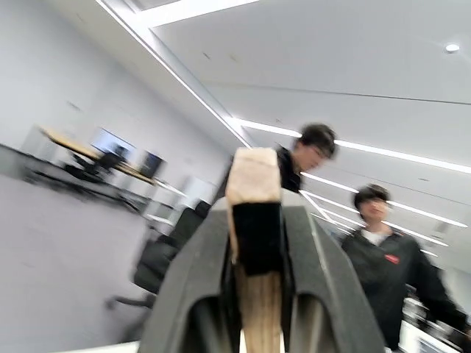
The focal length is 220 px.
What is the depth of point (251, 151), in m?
0.077
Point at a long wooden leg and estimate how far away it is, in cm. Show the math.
Pixel: (254, 189)
Edge pixels: (232, 250), (279, 250)
Apparent span = 279 − 232 = 47 px
Real span ≈ 1.4 cm
Distance from the camera = focal length × real span ÷ apparent span = 220 × 1.4 ÷ 47 = 6.6 cm
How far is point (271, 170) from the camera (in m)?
0.067
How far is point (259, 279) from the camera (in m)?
0.069
